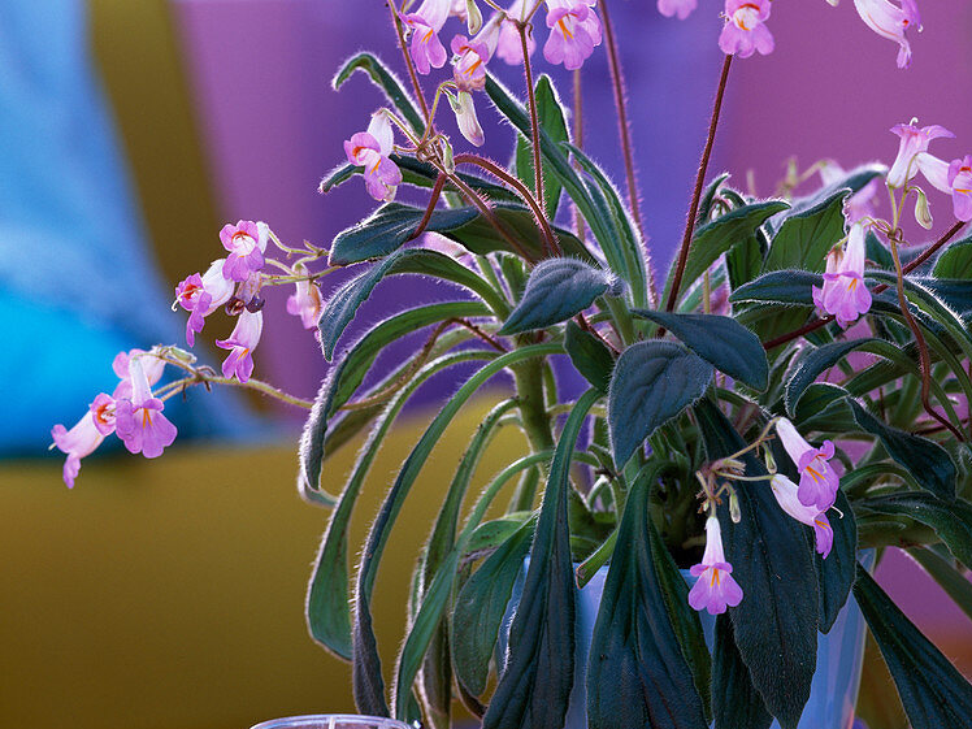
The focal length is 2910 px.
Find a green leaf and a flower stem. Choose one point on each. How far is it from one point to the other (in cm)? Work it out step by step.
Green leaf: at (537, 646), depth ~ 99.7 cm
Flower stem: at (697, 190), depth ~ 102.1 cm
Difference in the image plane ~ 16.7 cm
Depth difference = 102.1 - 99.7 = 2.4 cm
Distance = sqrt(difference in the image plane**2 + depth difference**2) = sqrt(16.7**2 + 2.4**2) = 16.9 cm
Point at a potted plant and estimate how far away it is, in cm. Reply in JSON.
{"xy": [756, 389], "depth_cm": 98.4}
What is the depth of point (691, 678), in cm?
98.5
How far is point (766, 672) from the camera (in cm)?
96.4
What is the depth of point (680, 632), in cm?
100.8
